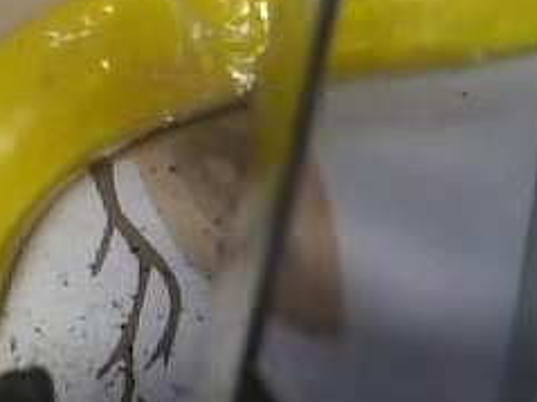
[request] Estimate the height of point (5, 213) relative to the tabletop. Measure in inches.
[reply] about 1.3in
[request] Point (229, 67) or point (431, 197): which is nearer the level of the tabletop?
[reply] point (431, 197)
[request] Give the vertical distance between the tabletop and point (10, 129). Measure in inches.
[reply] about 1.4in
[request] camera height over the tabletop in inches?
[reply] about 10.1in
